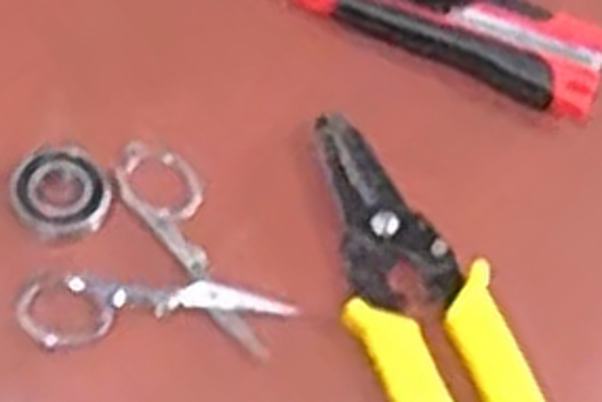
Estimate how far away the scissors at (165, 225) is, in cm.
52.0
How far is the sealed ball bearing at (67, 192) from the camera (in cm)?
53.2
